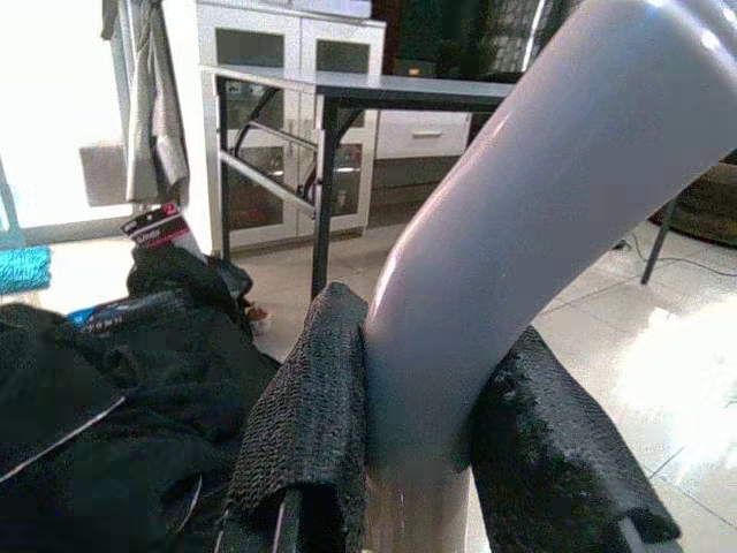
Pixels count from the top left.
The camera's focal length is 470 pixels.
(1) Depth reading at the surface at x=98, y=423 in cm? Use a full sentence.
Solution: The distance from the camera to the surface at x=98, y=423 comes out to 56.3 centimetres.
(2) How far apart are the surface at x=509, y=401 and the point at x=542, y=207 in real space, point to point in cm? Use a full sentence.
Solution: As the crow flies, the surface at x=509, y=401 to the point at x=542, y=207 is 2.6 centimetres.
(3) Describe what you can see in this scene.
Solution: A gripper with two black textured fingers holds a smooth, bent grey tube in a room with a pale tiled floor. Behind it are a table with dark folding legs and a white cabinet with glass doors. Dark fabric lies on the left, near a curtain and a bright window or door.
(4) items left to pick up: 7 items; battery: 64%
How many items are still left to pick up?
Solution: 7 items
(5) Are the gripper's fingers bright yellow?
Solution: No, they're black.
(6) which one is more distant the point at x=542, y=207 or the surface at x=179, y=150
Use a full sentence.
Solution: In this photo, of the point at x=542, y=207 and the surface at x=179, y=150, the more distant one is the surface at x=179, y=150.
